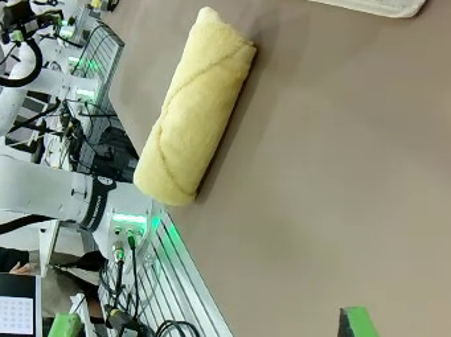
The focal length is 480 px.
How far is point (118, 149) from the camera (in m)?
2.263
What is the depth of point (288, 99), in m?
0.456
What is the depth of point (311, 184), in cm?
40.0
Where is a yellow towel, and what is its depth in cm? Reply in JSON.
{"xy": [206, 83], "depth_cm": 51.0}
